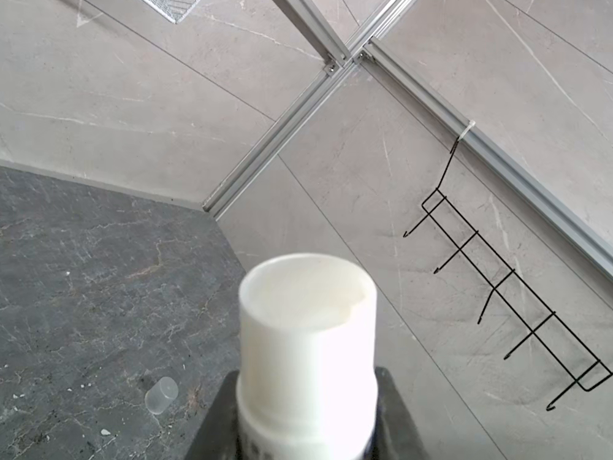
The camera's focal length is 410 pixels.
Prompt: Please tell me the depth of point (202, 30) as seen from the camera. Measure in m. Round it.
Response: 0.59

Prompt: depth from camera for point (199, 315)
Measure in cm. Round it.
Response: 63

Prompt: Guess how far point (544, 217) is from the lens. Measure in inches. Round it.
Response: 25

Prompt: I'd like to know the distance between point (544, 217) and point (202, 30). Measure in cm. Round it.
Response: 59

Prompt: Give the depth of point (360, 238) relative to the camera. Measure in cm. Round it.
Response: 79

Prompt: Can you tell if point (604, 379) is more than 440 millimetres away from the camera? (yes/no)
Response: yes

